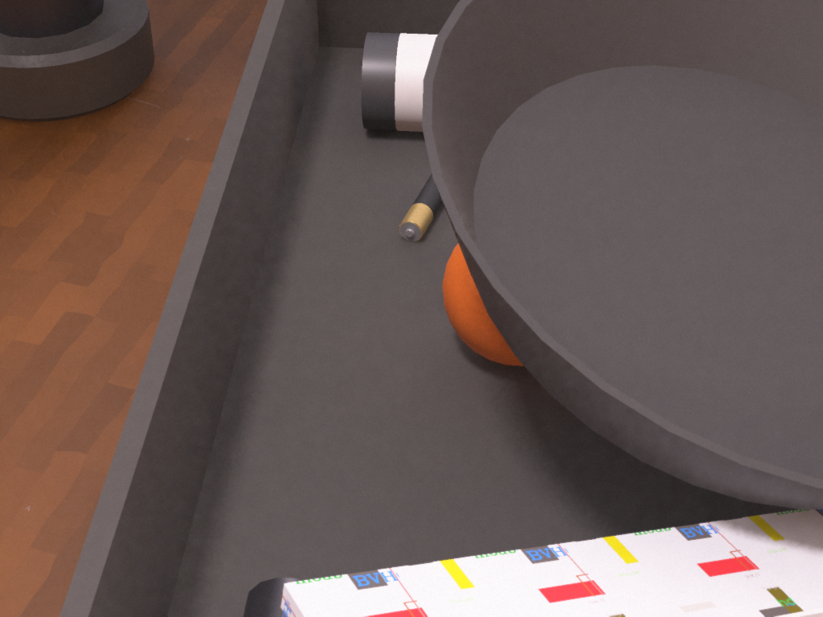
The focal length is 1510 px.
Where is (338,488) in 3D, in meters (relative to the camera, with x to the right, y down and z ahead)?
(-0.025, 0.062, 0.518)

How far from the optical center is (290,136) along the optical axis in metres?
0.681

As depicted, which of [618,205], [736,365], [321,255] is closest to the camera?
[736,365]

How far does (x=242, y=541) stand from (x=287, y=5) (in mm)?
259

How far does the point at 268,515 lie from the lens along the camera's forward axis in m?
0.508

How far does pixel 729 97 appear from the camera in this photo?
0.559 m

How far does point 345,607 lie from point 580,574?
68 millimetres

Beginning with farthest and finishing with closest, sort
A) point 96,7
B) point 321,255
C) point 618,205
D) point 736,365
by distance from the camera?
1. point 96,7
2. point 321,255
3. point 618,205
4. point 736,365

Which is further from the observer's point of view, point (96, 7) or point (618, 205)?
point (96, 7)

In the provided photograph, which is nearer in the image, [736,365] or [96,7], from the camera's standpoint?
[736,365]

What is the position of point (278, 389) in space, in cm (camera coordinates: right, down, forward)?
(-4.9, 3.0, 55.8)

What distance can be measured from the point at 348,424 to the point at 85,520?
0.098 m

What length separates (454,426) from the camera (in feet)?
1.777

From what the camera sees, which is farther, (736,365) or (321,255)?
(321,255)

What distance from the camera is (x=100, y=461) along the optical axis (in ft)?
1.747

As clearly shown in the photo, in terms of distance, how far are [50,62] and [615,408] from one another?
38.2cm

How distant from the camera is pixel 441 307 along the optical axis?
59.6 centimetres

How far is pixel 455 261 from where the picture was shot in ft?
1.797

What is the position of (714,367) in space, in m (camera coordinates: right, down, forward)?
(0.095, 0.018, 0.472)

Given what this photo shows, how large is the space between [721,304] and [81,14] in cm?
36.2

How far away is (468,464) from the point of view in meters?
0.527

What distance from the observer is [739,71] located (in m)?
0.566

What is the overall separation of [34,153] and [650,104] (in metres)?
0.296
